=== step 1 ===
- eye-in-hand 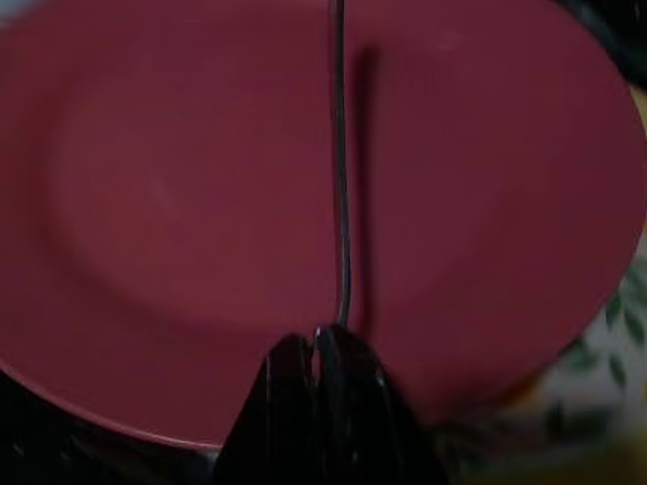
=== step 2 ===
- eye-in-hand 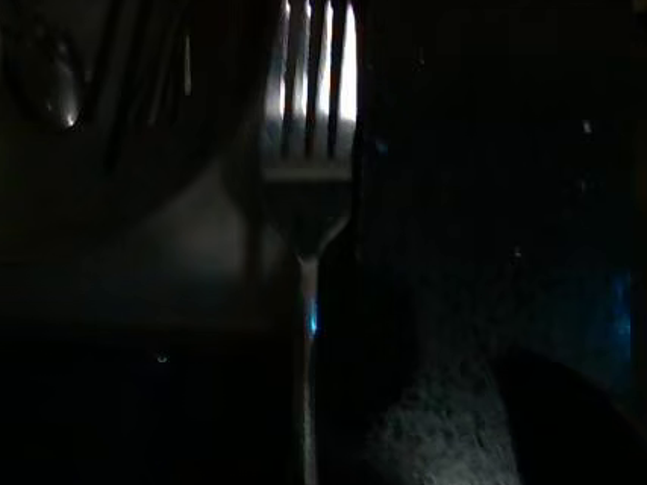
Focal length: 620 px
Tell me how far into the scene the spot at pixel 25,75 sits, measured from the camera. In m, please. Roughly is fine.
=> I'd estimate 0.37 m.
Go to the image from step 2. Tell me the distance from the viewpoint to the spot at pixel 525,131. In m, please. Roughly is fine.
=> Approximately 0.24 m.
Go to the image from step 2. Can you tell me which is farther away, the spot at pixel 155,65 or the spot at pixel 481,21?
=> The spot at pixel 155,65 is the more distant one.
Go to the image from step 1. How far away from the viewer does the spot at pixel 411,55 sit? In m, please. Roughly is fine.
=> Looks like 0.23 m.
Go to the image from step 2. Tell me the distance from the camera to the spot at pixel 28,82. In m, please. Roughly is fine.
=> It's roughly 0.37 m from the lens.
